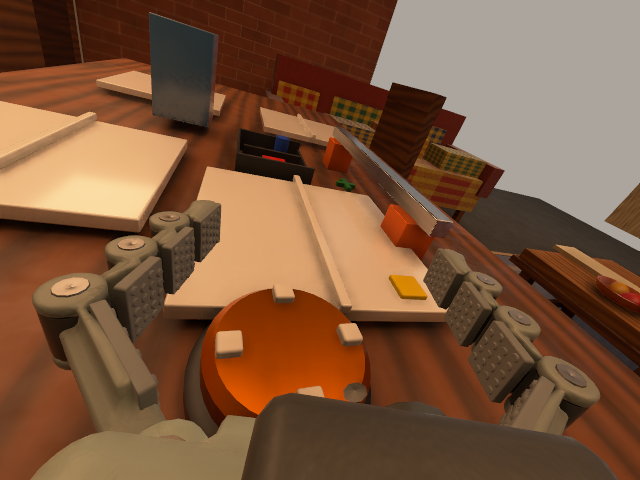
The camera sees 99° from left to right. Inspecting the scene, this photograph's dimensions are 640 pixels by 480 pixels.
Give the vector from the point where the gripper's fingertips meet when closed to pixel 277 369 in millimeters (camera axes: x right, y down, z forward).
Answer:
(-28, 69, 0)

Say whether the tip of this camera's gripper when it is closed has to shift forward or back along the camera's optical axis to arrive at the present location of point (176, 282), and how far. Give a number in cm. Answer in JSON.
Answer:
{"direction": "back", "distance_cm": 4.2}

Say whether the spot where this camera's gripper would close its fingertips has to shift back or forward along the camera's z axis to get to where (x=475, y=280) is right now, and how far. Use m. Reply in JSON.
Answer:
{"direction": "back", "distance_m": 0.027}

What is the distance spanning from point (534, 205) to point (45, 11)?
650.1cm

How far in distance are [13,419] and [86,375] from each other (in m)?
0.135

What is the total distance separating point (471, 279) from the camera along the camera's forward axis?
0.404ft

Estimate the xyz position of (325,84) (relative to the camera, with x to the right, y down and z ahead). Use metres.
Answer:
(0.050, -1.412, 2.493)

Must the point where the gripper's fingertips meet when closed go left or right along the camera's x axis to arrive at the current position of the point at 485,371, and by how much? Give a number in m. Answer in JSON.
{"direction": "right", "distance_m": 0.055}

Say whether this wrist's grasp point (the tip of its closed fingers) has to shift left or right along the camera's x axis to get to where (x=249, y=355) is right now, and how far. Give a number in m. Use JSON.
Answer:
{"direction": "left", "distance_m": 0.044}

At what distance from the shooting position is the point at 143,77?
77.0 cm

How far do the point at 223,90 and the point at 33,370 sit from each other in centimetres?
121.0

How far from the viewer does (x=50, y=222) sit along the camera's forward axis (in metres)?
0.232

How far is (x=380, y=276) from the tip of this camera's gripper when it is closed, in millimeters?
145

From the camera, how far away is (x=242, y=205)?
0.321 metres

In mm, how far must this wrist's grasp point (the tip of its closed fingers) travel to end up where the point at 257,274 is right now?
103

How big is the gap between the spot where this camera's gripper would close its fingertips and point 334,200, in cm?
27.0

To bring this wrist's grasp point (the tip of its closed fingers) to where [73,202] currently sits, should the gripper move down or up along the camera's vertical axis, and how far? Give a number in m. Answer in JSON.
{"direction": "up", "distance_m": 0.035}

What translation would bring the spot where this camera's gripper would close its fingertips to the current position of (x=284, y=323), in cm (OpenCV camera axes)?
(-2.7, 5.2, 2.7)

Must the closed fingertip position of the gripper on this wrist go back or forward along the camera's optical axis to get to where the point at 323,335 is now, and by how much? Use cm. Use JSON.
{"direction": "forward", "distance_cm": 2.8}

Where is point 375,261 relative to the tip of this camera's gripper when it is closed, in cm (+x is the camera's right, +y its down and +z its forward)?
(5.6, 2.1, 15.1)
